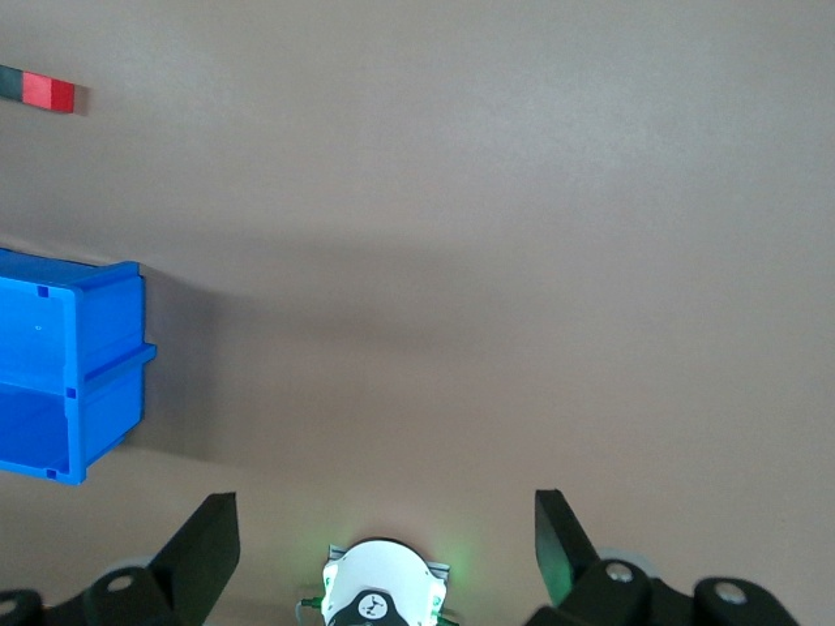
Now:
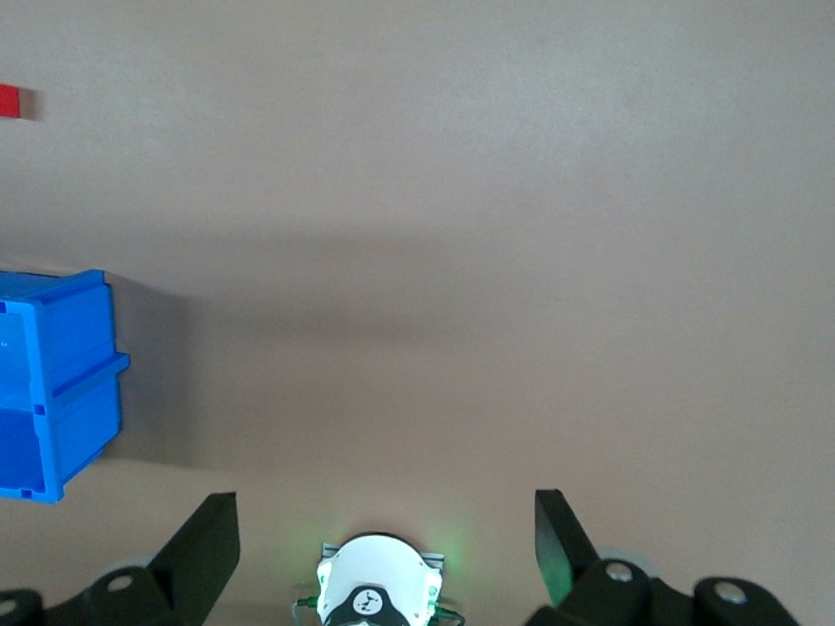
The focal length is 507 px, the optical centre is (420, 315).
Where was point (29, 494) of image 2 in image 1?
[53, 475]
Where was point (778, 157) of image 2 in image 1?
[808, 191]
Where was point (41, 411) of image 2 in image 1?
[72, 394]
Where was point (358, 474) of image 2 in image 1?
[370, 478]
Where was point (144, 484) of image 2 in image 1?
[160, 474]
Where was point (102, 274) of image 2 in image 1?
[137, 266]
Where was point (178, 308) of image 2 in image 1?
[207, 303]
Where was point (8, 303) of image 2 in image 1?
[50, 288]
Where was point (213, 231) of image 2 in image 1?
[247, 231]
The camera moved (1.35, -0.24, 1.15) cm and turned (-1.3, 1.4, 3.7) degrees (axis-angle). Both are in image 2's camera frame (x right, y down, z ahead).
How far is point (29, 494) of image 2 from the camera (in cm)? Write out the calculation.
Match in image 1: (53, 475)
Lens distortion: small
With the camera's turn undone = (53, 475) rotated by (1.3, -1.4, -3.7) degrees = (48, 489)
Disparity in x = 48 − 29 = 19 px
Pixels from centre = 48 − 420 = -372 px
Depth = (focal length × move right − pixels from centre × move ahead) / disparity = (507 × 1.35 − (-372) × 1.15) / 19 = (684.45 − (-427.8)) / 19 = 1112.25 / 19 = 58.5 cm
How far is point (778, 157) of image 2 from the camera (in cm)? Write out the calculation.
Match in image 1: (808, 191)
Lens distortion: small
With the camera's turn undone = (808, 191) rotated by (1.3, -1.4, -3.7) degrees = (782, 157)
Disparity in x = 782 − 778 = 4 px, too small to triangulate
Depth ≈ 56.2 cm
